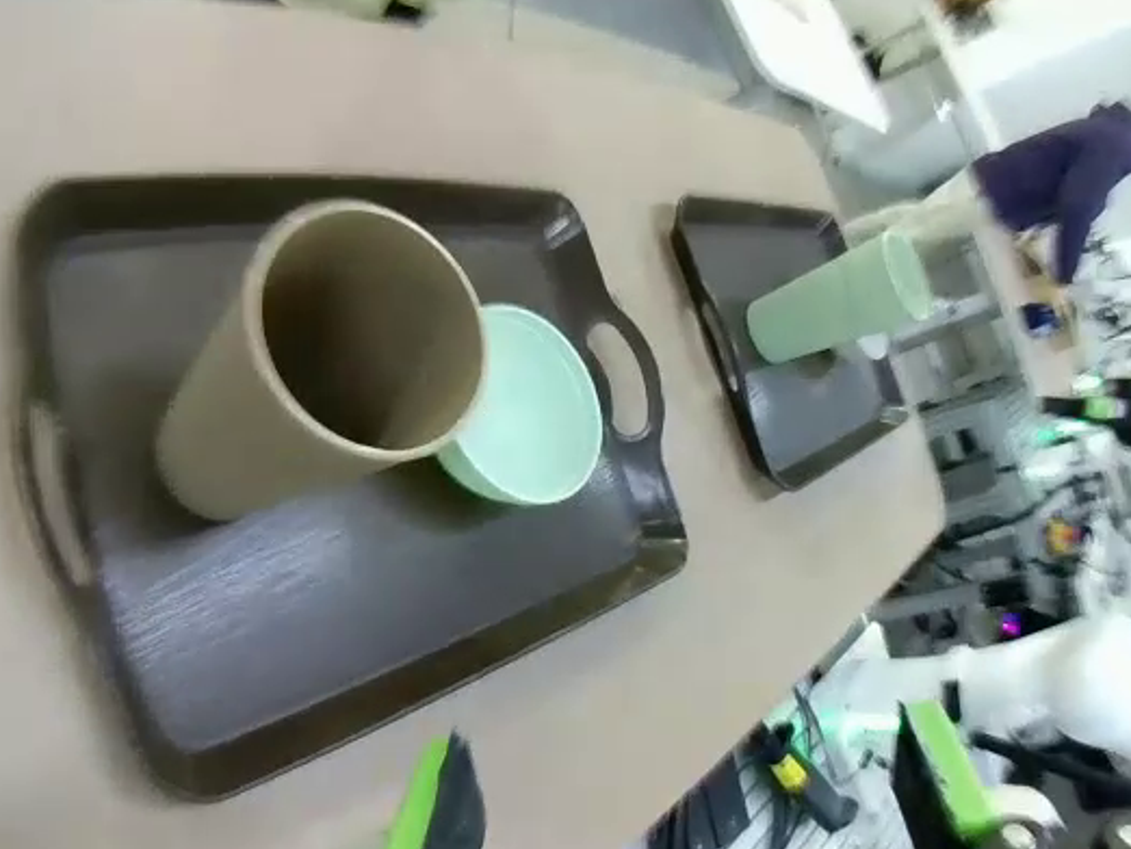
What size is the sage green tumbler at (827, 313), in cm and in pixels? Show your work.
Actual size ≈ 17.8 cm
Endpoints: (758, 348), (921, 267)
Size in the image = √((921 - 758)² + (348 - 267)²) = 182 px
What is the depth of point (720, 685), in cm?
58.6
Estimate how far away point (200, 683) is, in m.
0.301
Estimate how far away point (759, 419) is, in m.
0.720
